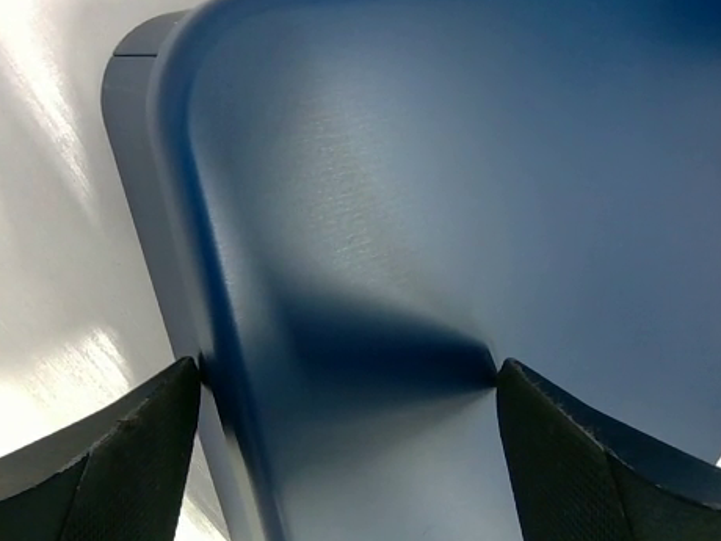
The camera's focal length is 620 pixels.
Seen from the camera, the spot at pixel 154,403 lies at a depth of 114 millimeters.
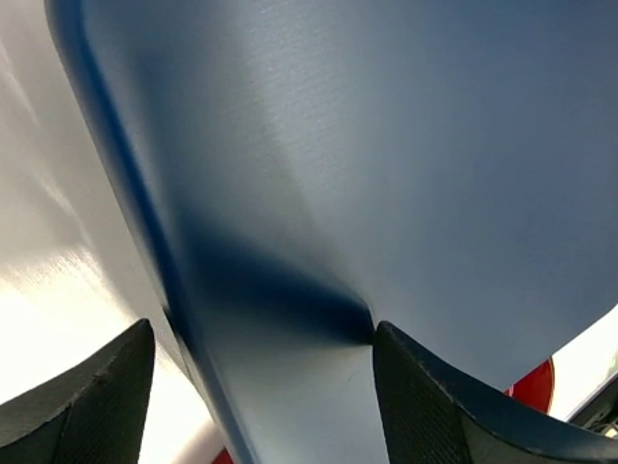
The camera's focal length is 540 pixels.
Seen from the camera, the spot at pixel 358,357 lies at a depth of 147 millimeters.
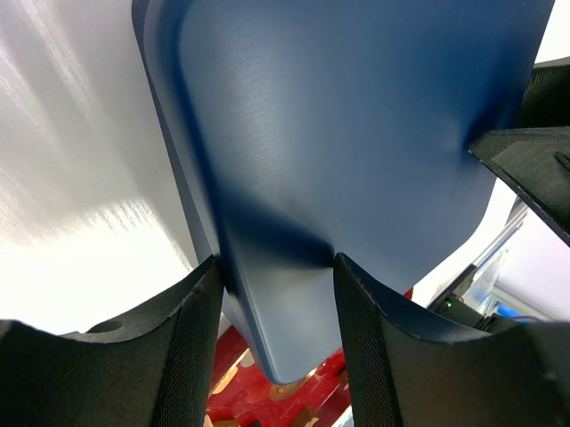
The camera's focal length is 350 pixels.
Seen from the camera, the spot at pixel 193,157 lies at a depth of 94 millimeters.
